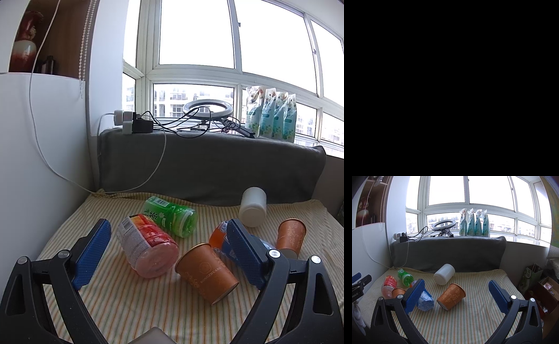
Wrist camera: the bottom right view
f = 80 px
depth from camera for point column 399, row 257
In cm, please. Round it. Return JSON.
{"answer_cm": 49}
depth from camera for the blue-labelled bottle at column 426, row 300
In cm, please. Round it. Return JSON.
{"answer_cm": 21}
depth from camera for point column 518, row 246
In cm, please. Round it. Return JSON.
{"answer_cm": 42}
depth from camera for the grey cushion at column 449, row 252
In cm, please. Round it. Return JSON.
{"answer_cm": 46}
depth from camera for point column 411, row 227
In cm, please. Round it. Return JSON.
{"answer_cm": 92}
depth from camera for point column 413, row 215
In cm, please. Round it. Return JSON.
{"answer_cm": 91}
